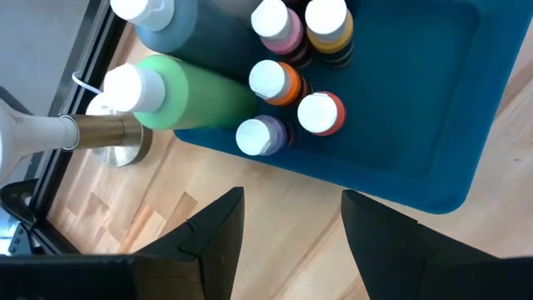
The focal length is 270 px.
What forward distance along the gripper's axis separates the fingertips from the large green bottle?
approximately 7.6 cm

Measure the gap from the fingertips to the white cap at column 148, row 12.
approximately 12.9 cm

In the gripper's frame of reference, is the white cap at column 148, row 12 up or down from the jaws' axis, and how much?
up 7.7 cm

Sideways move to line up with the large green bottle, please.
left 6.8 cm

